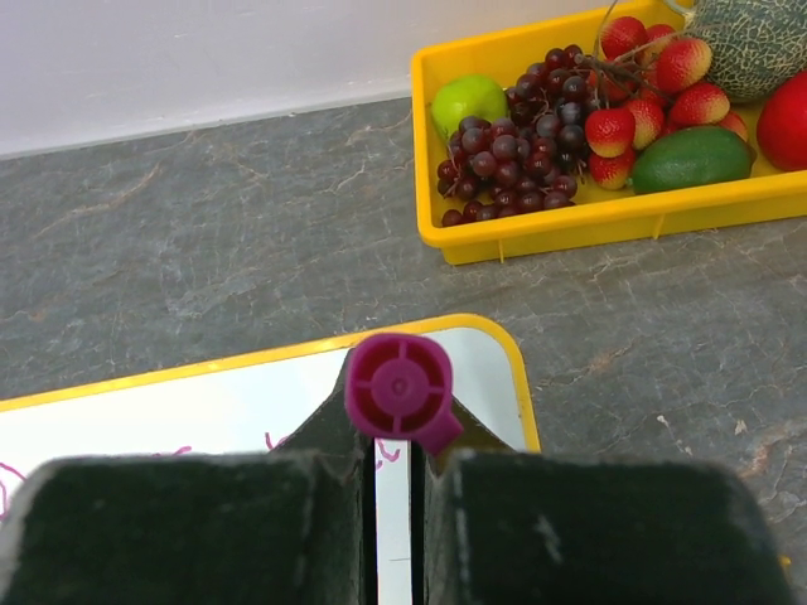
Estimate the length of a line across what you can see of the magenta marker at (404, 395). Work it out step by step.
Physical size ≈ 1.5 cm
Endpoints: (401, 439), (409, 336)
Size in the image = √((409 − 401)² + (439 − 336)²) = 103 px
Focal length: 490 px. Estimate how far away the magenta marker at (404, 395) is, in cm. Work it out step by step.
Distance = focal length × physical size ÷ size in the image = 490 × 1.5 ÷ 103 = 7.1 cm
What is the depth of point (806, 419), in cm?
31.9
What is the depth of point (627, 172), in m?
0.414
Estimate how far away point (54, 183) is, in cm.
64.9
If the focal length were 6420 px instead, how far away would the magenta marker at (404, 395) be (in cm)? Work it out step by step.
Distance = focal length × physical size ÷ size in the image = 6420 × 1.5 ÷ 103 = 93.5 cm
